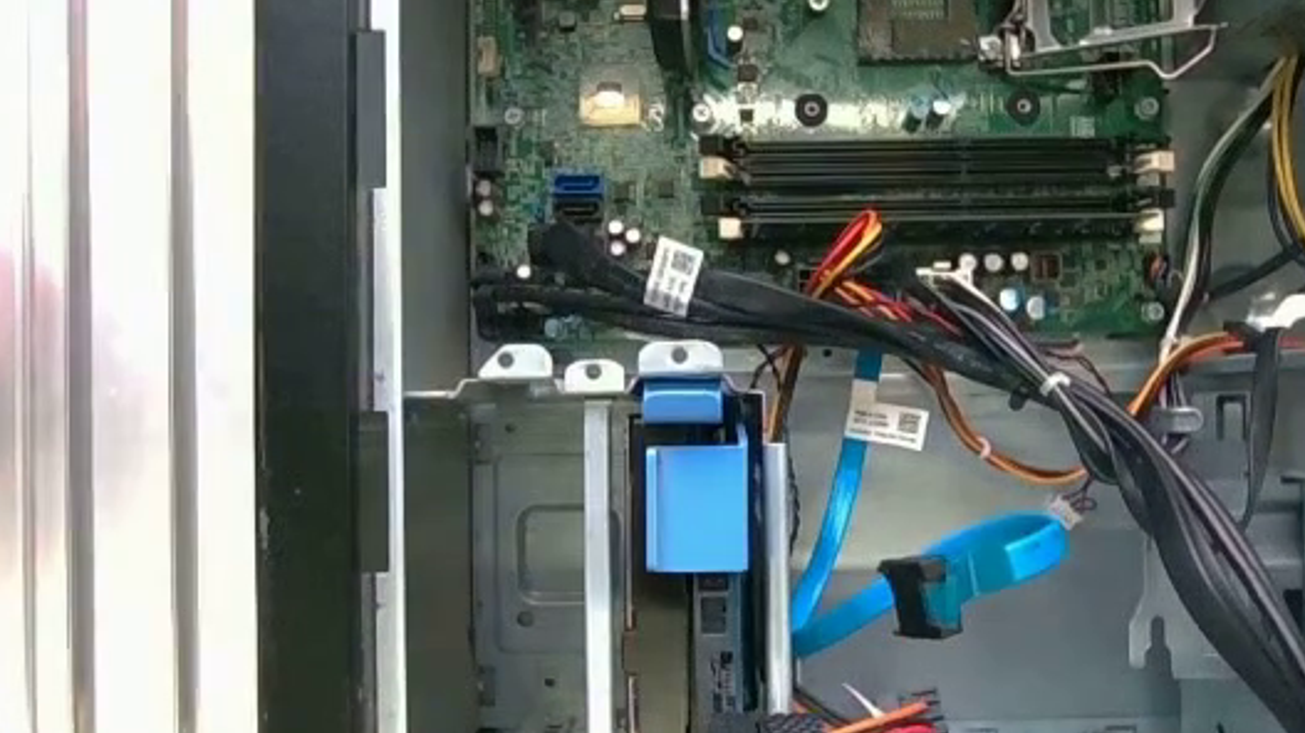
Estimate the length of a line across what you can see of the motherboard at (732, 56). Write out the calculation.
True span ≈ 23.5 cm
Edge pixels: (474, 56), (1150, 56)
Apparent span = 1150 − 474 = 676 px
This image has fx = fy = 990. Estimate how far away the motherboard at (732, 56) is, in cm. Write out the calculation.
Depth = focal length × true span ÷ apparent span = 990 × 23.5 ÷ 676 = 34.4 cm
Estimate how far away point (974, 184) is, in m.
0.341
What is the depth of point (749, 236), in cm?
33.7
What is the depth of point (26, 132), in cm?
37.0
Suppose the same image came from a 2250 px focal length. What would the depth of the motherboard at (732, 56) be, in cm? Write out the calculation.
Depth = focal length × true span ÷ apparent span = 2250 × 23.5 ÷ 676 = 78.2 cm
